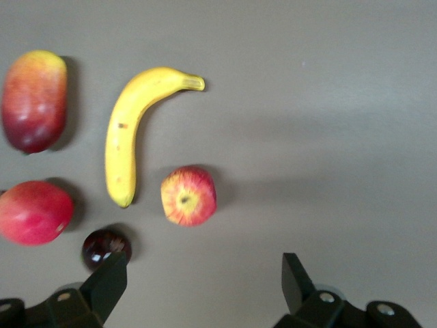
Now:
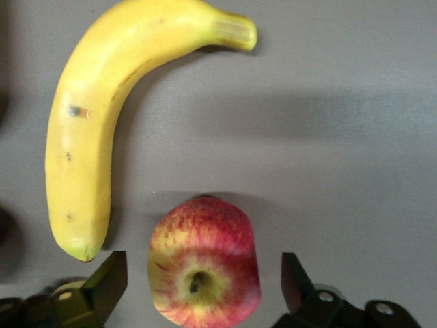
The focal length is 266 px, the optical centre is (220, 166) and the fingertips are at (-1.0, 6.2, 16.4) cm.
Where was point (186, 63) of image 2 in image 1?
[171, 98]
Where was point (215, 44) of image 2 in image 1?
[184, 88]
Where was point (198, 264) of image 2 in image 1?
[184, 190]
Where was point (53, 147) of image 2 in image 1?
[109, 144]
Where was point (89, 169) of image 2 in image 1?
[128, 153]
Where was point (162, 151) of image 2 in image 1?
[162, 144]
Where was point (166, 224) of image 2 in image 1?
[168, 176]
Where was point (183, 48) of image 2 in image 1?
[169, 92]
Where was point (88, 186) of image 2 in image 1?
[127, 162]
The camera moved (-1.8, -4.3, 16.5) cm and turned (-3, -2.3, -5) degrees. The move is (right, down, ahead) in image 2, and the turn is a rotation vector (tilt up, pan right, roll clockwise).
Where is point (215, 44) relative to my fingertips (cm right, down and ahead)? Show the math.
Same point in image 1: (184, 88)
Lens distortion: small
Corrected for the turn = (184, 88) rotated by (3, 2.3, 5) degrees = (202, 71)
Shift in y = 71 − 44 = 27 px
Pixels from centre = 71 − 166 = -95 px
Depth = (focal length × move down − pixels from centre × move ahead) / shift = (266 × (-4.3) − (-95) × 16.5) / 27 = (-1143.8 − (-1567.5)) / 27 = 423.7 / 27 = 15.7 cm
Right of the camera = (x − centre x) × depth / focal length = (215 − 220) × 15.7 / 266 = -0.3 cm
Down from the camera = (y − centre y) × depth / focal length = (44 − 166) × 15.7 / 266 = -7.2 cm
Offset = (right, down, depth) − fingertips = (-0.3, -7.2, 15.7) − (-1.0, 6.2, 16.4) = (0.7, -13.4, -0.7) cm
If I closed now, would that point be between the fingertips? no
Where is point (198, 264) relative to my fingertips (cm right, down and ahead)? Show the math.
Same point in image 1: (184, 190)
Lens distortion: small
Corrected for the turn = (184, 190) rotated by (3, 2.3, 5) degrees = (194, 173)
Shift in y = 173 − 264 = -91 px
Pixels from centre = 173 − 166 = 7 px
Depth = (focal length × move down − pixels from centre × move ahead) / shift = (266 × (-4.3) − 7 × 16.5) / (-91) = (-1143.8 − 115.5) / (-91) = -1259.3 / (-91) = 13.8 cm
Right of the camera = (x − centre x) × depth / focal length = (198 − 220) × 13.8 / 266 = -1.1 cm
Down from the camera = (y − centre y) × depth / focal length = (264 − 166) × 13.8 / 266 = 5.1 cm
Offset = (right, down, depth) − fingertips = (-1.1, 5.1, 13.8) − (-1.0, 6.2, 16.4) = (-0.1, -1.1, -2.6) cm
If I closed now, would that point be between the fingertips? maybe
